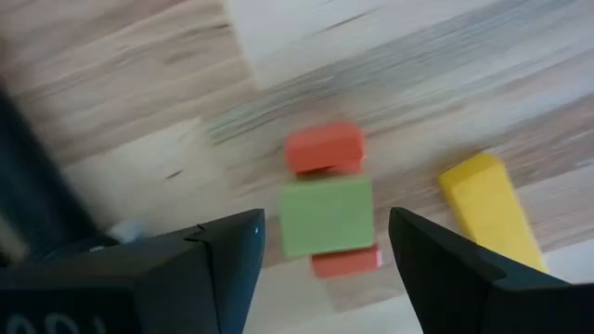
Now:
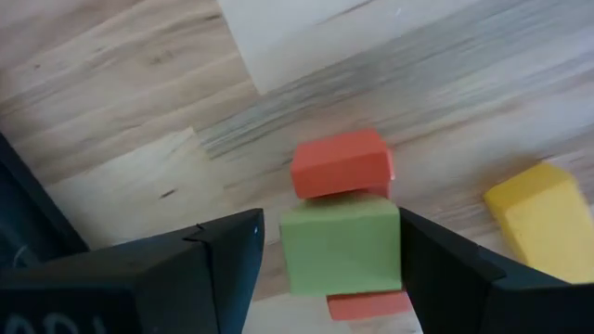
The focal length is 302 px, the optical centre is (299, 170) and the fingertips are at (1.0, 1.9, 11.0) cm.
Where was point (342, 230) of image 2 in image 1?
[327, 196]
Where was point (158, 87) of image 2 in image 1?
[171, 82]
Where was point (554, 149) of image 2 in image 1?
[490, 142]
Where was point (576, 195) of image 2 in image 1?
[506, 179]
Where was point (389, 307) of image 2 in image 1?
[363, 265]
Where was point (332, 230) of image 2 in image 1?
[319, 196]
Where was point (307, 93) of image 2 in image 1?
[298, 91]
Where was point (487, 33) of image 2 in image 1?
[439, 49]
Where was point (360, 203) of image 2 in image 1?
[341, 177]
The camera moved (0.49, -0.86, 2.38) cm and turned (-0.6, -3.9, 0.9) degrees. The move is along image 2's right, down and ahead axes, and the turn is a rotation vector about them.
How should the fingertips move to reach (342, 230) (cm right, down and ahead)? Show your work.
Same point in image 1: (327, 196)
Lens distortion: small
With the camera's turn undone = (327, 196) rotated by (0.6, 3.9, -0.9) degrees = (348, 192)
Disparity in y = 192 - 230 = -38 px
Pixels from centre = 192 - 170 = 22 px
Depth = (focal length * move down - pixels from centre * move ahead) / disparity = (302 * (-0.86) - 22 * 2.38) / (-38) = (-259.72 - 52.36) / (-38) = -312.08 / (-38) = 8.2 cm
Right of the camera = (x - centre x) * depth / focal length = (342 - 299) * 8.2 / 302 = 1.2 cm
Down from the camera = (y - centre y) * depth / focal length = (230 - 170) * 8.2 / 302 = 1.6 cm
Offset = (right, down, depth) - fingertips = (1.2, 1.6, 8.2) - (1.0, 1.9, 11.0) = (0.2, -0.3, -2.8) cm
Between the fingers? maybe
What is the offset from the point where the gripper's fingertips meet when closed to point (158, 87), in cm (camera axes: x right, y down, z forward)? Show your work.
Same point in image 1: (171, 82)
Lens distortion: small
With the camera's turn undone = (171, 82) rotated by (0.6, 3.9, -0.9) degrees = (193, 83)
Disparity in x = 193 - 158 = 35 px
Pixels from centre = 193 - 299 = -106 px
Depth = (focal length * move right - pixels from centre * move ahead) / disparity = (302 * 0.49 - (-106) * 2.38) / 35 = (147.98 - (-252.28)) / 35 = 400.26 / 35 = 11.4 cm
Right of the camera = (x - centre x) * depth / focal length = (158 - 299) * 11.4 / 302 = -5.3 cm
Down from the camera = (y - centre y) * depth / focal length = (87 - 170) * 11.4 / 302 = -3.1 cm
Offset = (right, down, depth) - fingertips = (-5.3, -3.1, 11.4) - (1.0, 1.9, 11.0) = (-6.3, -5.0, 0.4) cm
Between the fingers? no
